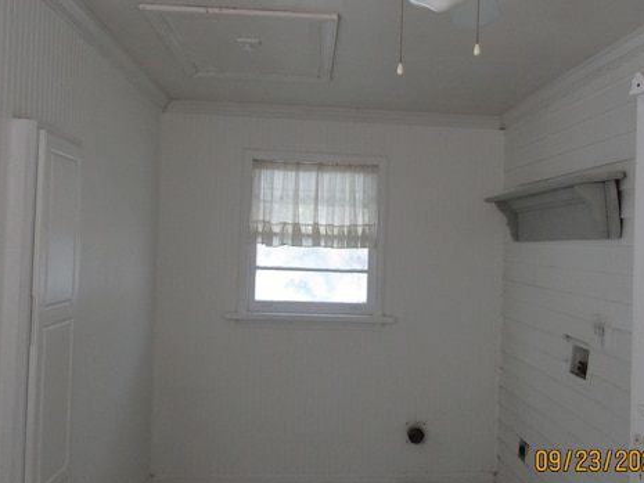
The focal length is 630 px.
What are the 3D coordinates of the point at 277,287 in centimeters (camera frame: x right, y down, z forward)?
(-29, 30, 421)

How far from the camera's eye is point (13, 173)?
2.04 metres

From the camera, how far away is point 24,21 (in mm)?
2097

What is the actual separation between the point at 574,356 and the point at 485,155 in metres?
1.65

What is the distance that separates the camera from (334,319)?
13.6 ft

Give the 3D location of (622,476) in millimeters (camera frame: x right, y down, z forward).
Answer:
(1267, 993, 2599)

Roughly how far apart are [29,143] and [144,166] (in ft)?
5.47

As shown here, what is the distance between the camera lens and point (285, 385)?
4161mm

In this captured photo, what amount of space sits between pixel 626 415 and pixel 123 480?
259 centimetres

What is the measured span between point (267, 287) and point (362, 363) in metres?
0.80

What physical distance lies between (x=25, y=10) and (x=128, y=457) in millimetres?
2463

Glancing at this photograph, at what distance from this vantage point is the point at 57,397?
2407mm

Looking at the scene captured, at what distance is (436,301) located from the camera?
4209 mm

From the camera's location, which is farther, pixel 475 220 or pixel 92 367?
pixel 475 220

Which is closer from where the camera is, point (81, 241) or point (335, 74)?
point (81, 241)

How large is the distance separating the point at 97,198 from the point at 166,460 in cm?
205

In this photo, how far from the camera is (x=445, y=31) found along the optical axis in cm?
256

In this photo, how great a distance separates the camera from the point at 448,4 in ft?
4.70

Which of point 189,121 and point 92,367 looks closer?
point 92,367

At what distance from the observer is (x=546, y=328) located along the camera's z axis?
11.2 ft

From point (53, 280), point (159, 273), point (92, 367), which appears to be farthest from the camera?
point (159, 273)

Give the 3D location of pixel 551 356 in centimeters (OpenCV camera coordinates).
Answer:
(124, 62, 334)

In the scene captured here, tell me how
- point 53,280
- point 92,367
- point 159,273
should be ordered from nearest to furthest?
point 53,280, point 92,367, point 159,273
